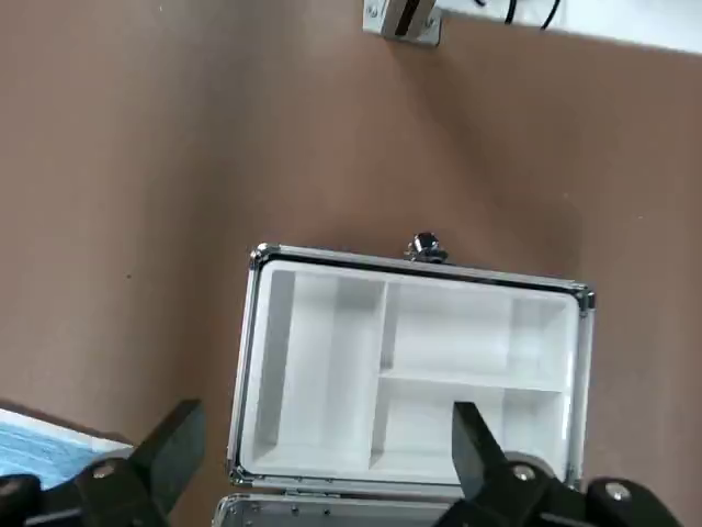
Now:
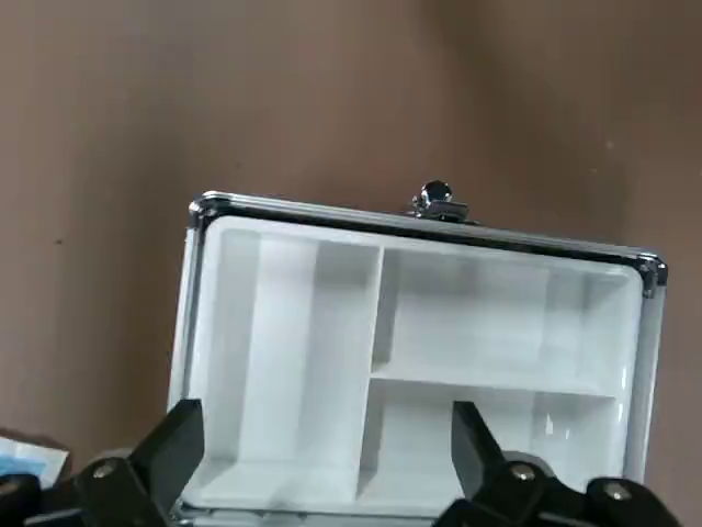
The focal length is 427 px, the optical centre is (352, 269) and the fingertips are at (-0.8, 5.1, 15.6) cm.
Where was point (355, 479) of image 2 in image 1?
[368, 454]
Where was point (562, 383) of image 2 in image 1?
[524, 382]
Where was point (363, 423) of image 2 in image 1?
[374, 412]
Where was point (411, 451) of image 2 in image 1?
[411, 434]
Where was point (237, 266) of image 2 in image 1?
[280, 295]
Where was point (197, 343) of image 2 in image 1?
[254, 354]
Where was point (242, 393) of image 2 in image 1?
[282, 392]
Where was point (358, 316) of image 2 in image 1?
[368, 332]
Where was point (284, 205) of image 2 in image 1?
[317, 253]
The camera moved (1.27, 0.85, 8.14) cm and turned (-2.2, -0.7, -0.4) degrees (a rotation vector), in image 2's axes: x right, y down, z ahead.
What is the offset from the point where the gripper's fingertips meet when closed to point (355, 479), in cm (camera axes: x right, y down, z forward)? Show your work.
In image 1: (368, 454)
Lens distortion: small
Without the rotation = (368, 454) rotated by (2.2, 0.7, 0.4) degrees = (372, 435)
Disparity in y = 435 − 479 = -44 px
Pixels from centre = 435 − 269 = 166 px
Depth = (focal length × move down − pixels from centre × move ahead) / disparity = (427 × 0.85 − 166 × 8.14) / (-44) = (362.95 − 1351.24) / (-44) = -988.29 / (-44) = 22.5 cm
Right of the camera = (x − centre x) × depth / focal length = (355 − 352) × 22.5 / 427 = 0.2 cm
Down from the camera = (y − centre y) × depth / focal length = (479 − 269) × 22.5 / 427 = 11.1 cm
Offset = (right, down, depth) − fingertips = (0.2, 11.1, 22.5) − (-0.8, 5.1, 15.6) = (1.0, 6.0, 6.9) cm
Between the fingers? no
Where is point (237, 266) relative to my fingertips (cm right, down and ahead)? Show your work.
In image 1: (280, 295)
Lens distortion: small
Without the rotation = (280, 295) rotated by (2.2, 0.7, 0.4) degrees = (285, 278)
Disparity in x = 285 − 237 = 48 px
Pixels from centre = 285 − 352 = -67 px
Depth = (focal length × move right − pixels from centre × move ahead) / disparity = (427 × 1.27 − (-67) × 8.14) / 48 = (542.29 − (-545.38)) / 48 = 1087.67 / 48 = 22.7 cm
Right of the camera = (x − centre x) × depth / focal length = (237 − 352) × 22.7 / 427 = -6.1 cm
Down from the camera = (y − centre y) × depth / focal length = (266 − 269) × 22.7 / 427 = -0.2 cm
Offset = (right, down, depth) − fingertips = (-6.1, -0.2, 22.7) − (-0.8, 5.1, 15.6) = (-5.3, -5.3, 7.1) cm
Between the fingers? no
